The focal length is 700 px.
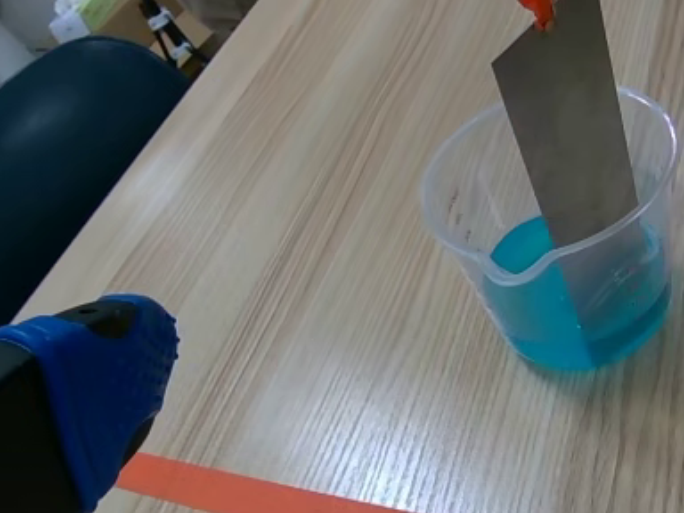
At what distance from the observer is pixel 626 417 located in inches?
10.25

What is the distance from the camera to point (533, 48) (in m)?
0.185

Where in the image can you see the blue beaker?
(606, 300)

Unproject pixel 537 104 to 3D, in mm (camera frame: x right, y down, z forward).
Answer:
(55, -43, 197)

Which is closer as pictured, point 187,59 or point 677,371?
point 677,371

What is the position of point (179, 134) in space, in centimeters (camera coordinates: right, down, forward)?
(-13.2, -9.9, 59.0)

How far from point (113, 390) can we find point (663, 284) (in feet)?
0.735

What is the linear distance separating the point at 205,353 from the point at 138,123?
0.318 meters

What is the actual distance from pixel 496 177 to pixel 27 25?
2422 millimetres

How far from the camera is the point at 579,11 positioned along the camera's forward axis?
18.4 centimetres

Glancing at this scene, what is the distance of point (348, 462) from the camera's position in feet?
0.993

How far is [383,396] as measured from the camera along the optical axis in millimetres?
319

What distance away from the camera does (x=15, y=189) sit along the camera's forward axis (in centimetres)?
60.0

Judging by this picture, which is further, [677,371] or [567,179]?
[677,371]

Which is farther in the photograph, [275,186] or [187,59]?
[187,59]

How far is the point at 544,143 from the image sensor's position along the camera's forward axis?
20.6 cm

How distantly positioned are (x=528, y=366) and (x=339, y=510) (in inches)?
3.97

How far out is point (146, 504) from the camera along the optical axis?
33.6 centimetres
